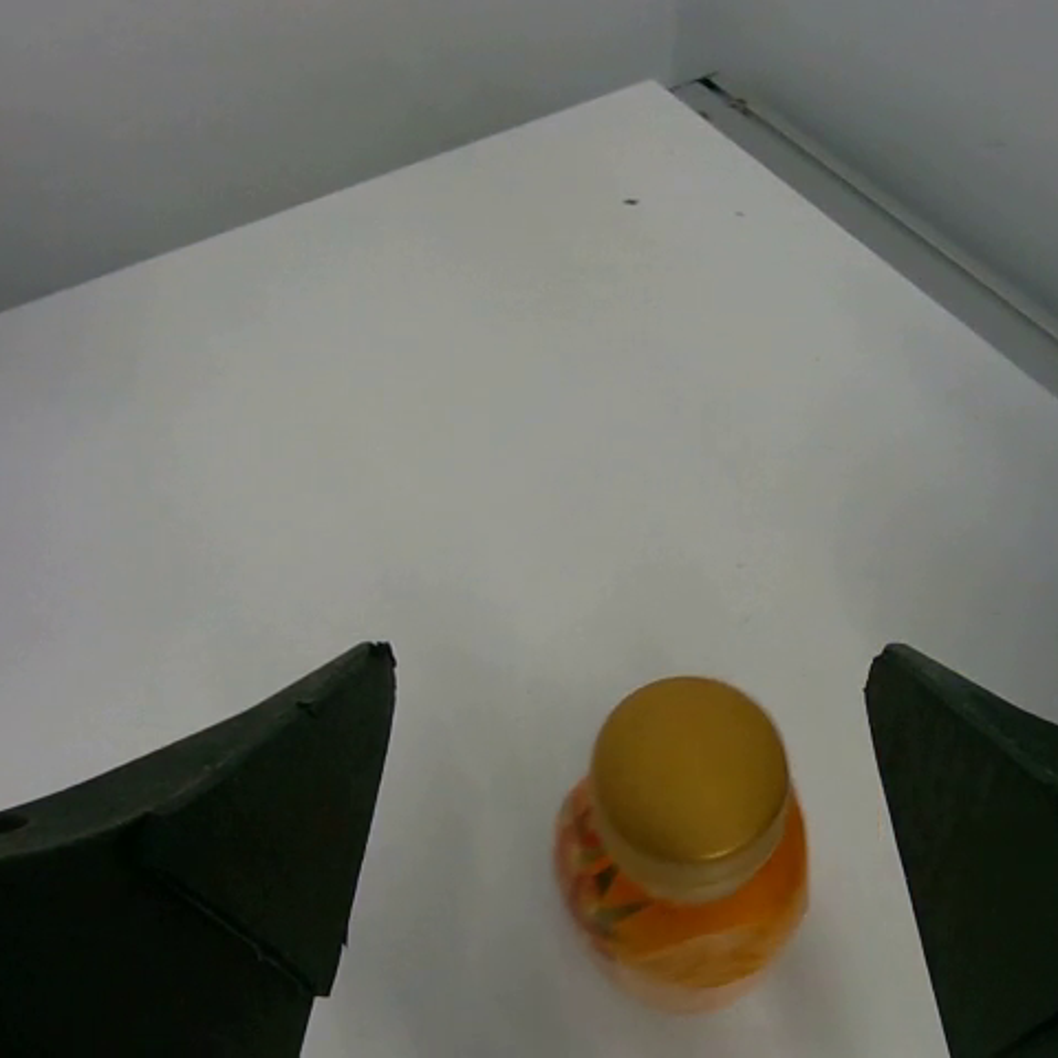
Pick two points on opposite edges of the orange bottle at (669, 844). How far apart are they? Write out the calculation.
Actual size ~ 5.7 cm
Opposite edges: (556, 844), (805, 844)
Apparent size = 805 - 556 = 249 px
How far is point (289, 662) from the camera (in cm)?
30.7
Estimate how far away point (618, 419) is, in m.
0.373
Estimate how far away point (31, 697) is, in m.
0.300
